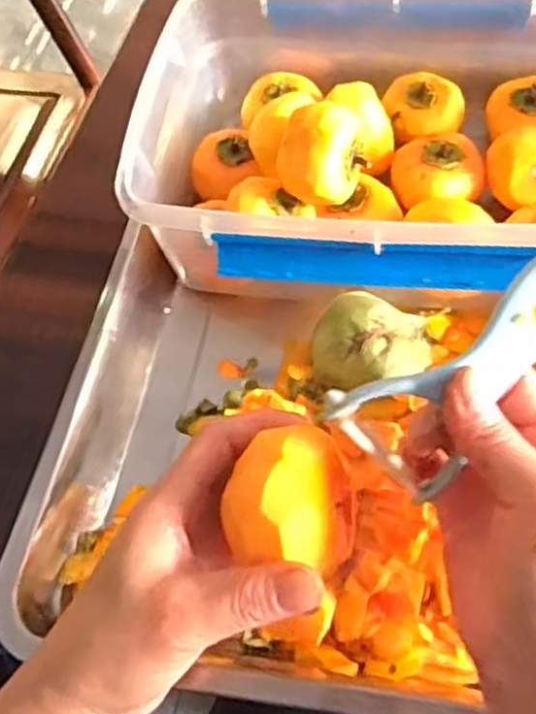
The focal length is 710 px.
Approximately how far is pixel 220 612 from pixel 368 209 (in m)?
0.269

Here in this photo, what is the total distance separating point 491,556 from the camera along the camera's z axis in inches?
10.02

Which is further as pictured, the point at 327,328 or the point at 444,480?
the point at 327,328

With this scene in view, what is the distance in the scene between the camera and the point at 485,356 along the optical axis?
0.263 m

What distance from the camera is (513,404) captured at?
27.4 centimetres

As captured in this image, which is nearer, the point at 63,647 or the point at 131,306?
the point at 63,647

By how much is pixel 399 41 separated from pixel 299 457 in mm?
366

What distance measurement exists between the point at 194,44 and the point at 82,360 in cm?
24.6

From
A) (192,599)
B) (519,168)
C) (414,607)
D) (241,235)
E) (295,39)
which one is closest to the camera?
(192,599)

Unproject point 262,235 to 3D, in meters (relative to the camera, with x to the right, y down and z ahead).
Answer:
(-0.002, -0.069, 0.392)

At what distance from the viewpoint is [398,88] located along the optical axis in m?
0.493

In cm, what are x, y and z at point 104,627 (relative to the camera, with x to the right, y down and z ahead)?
(-5.7, 9.5, 27.5)

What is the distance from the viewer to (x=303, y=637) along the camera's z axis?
36.7cm

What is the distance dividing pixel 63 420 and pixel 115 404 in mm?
41

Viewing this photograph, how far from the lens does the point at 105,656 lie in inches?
10.69

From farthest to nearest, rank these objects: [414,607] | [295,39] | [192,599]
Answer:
[295,39]
[414,607]
[192,599]

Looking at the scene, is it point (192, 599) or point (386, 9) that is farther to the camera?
point (386, 9)

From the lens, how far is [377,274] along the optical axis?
39.5 centimetres

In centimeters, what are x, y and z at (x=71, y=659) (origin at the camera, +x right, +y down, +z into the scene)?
(-6.9, 10.6, 27.7)

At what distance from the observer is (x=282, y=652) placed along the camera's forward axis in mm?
376

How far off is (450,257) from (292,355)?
122mm

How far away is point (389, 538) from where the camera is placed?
365 mm

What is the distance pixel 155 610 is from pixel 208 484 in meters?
0.050
